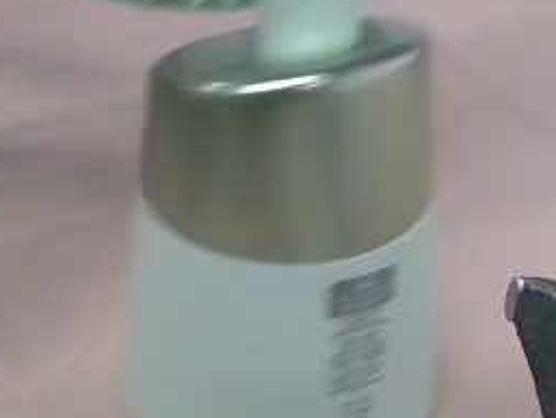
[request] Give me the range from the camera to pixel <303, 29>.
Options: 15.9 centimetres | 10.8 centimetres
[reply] 15.9 centimetres
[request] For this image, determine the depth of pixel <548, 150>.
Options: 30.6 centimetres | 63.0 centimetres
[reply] 30.6 centimetres
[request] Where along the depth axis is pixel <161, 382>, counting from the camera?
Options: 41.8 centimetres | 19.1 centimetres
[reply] 19.1 centimetres
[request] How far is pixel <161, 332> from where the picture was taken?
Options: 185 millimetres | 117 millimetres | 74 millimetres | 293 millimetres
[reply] 185 millimetres
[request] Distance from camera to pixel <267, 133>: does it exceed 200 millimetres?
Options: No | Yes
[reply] No
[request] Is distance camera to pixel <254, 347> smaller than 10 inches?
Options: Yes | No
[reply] Yes
